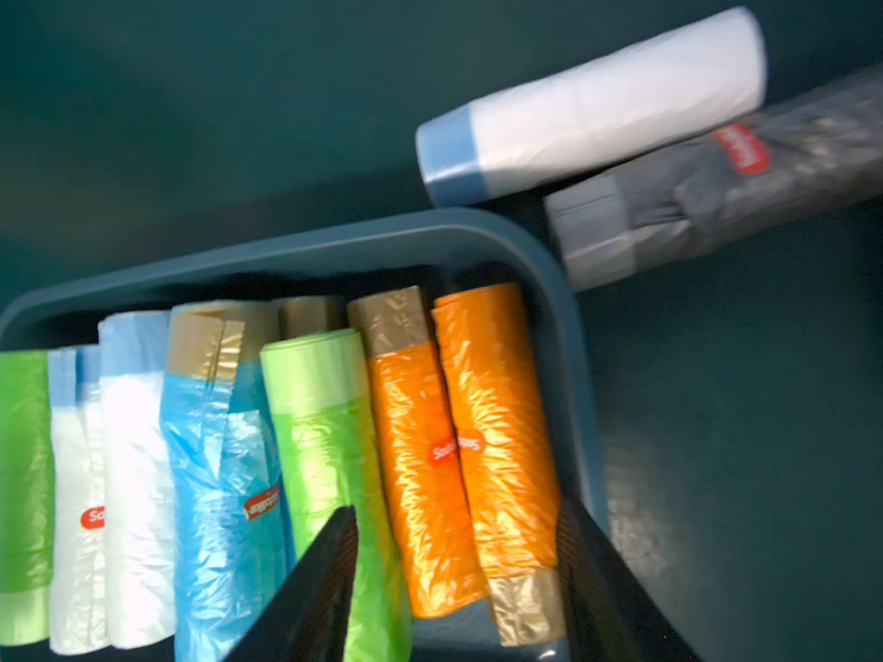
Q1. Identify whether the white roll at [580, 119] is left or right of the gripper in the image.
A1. right

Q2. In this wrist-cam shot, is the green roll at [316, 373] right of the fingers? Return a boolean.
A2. False

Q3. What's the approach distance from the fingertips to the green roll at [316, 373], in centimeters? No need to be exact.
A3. 8

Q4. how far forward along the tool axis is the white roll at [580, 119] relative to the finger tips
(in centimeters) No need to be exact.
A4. 14

